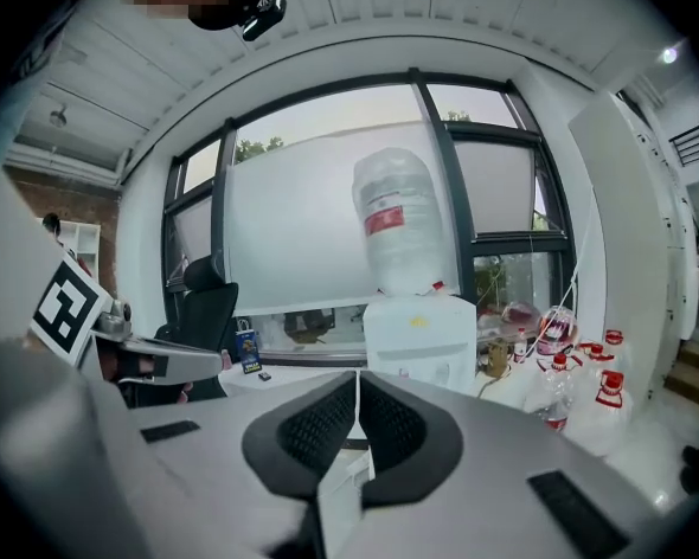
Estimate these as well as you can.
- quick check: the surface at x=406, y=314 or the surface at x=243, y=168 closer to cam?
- The surface at x=406, y=314.
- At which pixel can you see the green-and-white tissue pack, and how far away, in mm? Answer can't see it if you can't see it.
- can't see it
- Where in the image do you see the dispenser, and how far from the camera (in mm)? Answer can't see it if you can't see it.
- x=419, y=335, 420 millimetres
